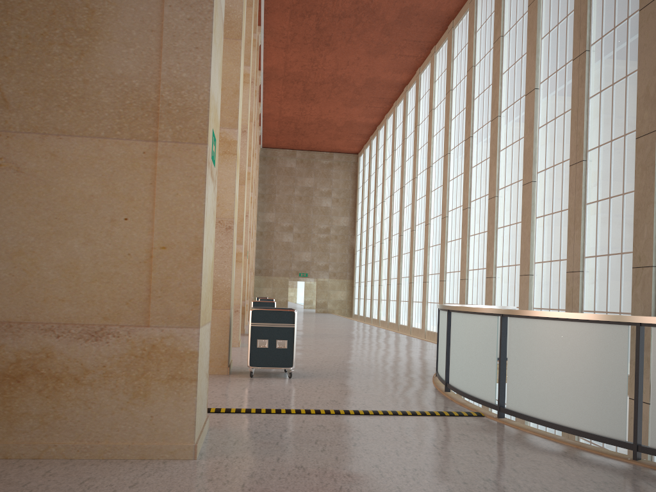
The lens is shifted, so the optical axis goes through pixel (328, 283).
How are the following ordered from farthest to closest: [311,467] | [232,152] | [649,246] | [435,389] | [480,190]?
1. [480,190]
2. [649,246]
3. [232,152]
4. [435,389]
5. [311,467]

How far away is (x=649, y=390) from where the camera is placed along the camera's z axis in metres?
14.4

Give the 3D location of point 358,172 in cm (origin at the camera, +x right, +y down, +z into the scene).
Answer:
(326, -1191, 6076)

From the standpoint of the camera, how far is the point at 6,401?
20.0 ft

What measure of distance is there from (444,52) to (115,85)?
30.4m

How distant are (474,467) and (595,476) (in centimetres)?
130

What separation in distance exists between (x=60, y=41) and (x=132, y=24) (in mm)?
803

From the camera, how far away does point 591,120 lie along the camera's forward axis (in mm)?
17745

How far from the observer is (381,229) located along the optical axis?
47.8 m

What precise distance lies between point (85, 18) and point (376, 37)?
3032cm

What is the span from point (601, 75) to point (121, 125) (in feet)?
52.3

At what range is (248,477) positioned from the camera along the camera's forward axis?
5744mm

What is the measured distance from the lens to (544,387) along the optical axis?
815cm

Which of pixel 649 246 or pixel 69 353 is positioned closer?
pixel 69 353

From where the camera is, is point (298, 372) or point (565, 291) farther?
point (565, 291)

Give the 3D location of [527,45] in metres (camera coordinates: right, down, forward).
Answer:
(7.76, -9.26, 22.05)

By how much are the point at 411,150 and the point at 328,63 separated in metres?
8.09

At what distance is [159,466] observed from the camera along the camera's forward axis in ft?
19.7

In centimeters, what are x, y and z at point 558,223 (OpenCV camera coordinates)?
(792, -203, 1944)

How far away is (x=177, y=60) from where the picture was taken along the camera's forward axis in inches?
250

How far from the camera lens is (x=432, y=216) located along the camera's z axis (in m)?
34.0

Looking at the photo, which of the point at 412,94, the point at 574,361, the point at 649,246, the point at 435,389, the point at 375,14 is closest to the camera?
the point at 574,361

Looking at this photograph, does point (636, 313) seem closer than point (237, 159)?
No
